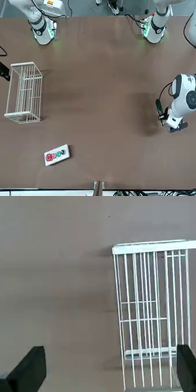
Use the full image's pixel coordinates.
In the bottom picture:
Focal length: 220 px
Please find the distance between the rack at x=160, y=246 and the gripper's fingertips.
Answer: 28.4 cm
